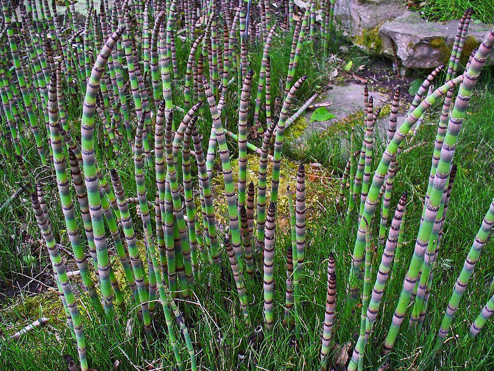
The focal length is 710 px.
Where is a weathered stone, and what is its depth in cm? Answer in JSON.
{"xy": [426, 40], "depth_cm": 224.1}
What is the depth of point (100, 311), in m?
1.259
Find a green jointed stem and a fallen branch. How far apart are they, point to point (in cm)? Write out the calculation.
Green jointed stem: at (92, 169), depth ≈ 106.8 cm
Fallen branch: at (30, 327), depth ≈ 129.0 cm
Gap across the image ≈ 32.2 cm
Depth gap = 129.0 - 106.8 = 22.2 cm
Straight-line distance = √(gap across the image² + depth gap²) = √(32.2² + 22.2²) = 39.1 cm
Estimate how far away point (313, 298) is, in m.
1.277
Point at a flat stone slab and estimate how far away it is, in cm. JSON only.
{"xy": [348, 106], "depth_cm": 219.1}
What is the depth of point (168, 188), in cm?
119.6
